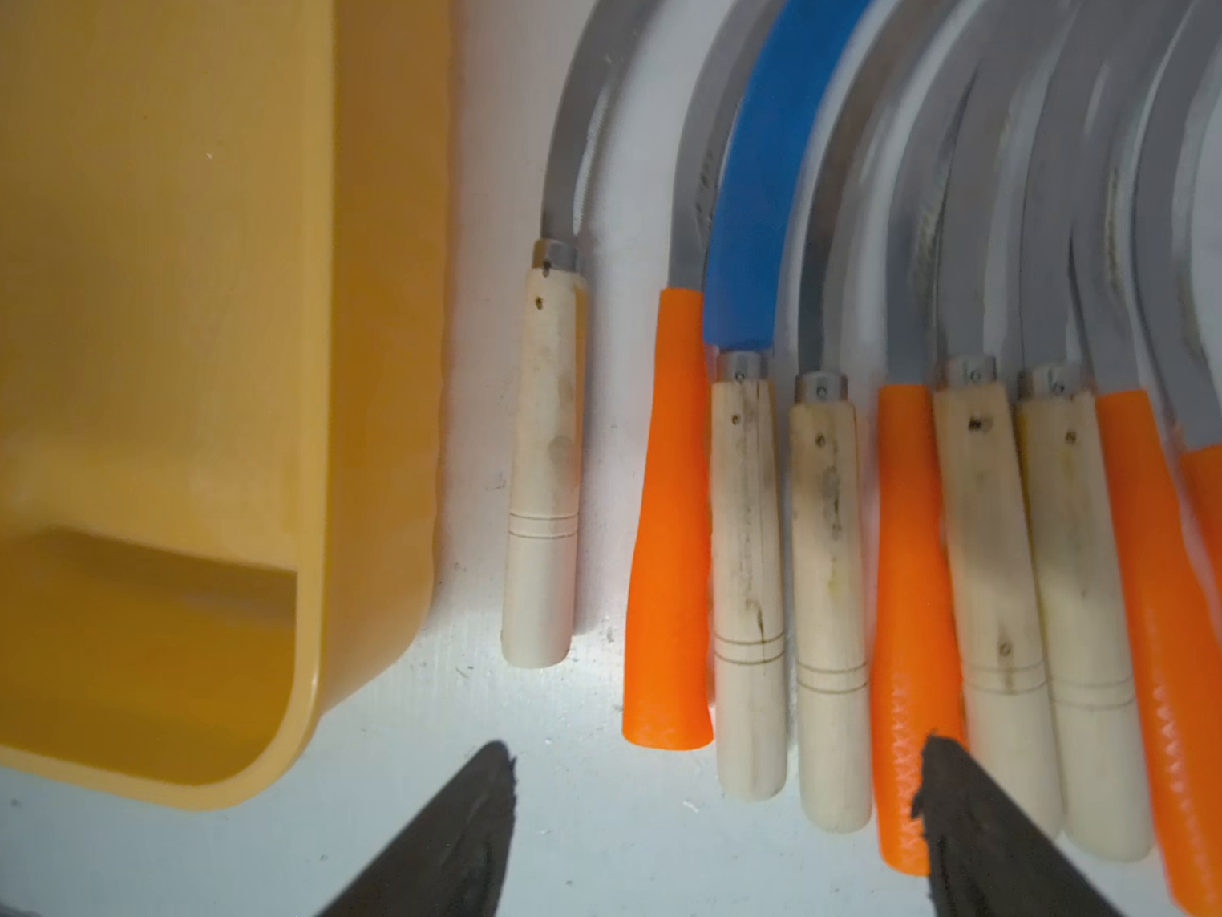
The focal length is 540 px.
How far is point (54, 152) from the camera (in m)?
0.217
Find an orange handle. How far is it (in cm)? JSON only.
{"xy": [668, 721], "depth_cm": 17.4}
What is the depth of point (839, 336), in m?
0.166
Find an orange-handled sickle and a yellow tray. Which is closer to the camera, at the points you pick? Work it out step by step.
Orange-handled sickle: at (914, 644), depth ~ 16.0 cm
Yellow tray: at (165, 180), depth ~ 20.7 cm
Depths: 16.0 < 20.7
Answer: orange-handled sickle
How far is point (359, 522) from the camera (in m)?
0.145
